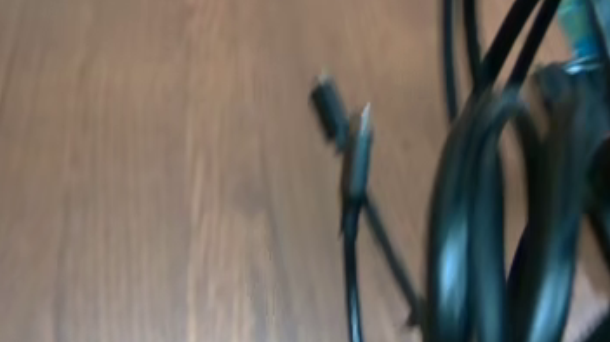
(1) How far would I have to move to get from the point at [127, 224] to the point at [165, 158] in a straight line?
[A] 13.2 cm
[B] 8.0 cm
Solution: [B]
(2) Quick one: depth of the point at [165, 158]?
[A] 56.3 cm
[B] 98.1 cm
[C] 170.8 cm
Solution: [A]
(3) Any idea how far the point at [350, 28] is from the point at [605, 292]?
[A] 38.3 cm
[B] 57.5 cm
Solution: [A]
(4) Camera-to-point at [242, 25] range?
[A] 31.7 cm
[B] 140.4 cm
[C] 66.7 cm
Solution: [C]
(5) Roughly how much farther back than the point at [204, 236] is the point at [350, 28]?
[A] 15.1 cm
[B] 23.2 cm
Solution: [A]
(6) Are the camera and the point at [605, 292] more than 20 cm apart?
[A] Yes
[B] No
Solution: [A]
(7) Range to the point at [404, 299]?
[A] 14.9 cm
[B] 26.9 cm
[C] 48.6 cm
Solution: [C]
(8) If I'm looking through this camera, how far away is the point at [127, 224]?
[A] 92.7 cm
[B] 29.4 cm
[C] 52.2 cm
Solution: [C]
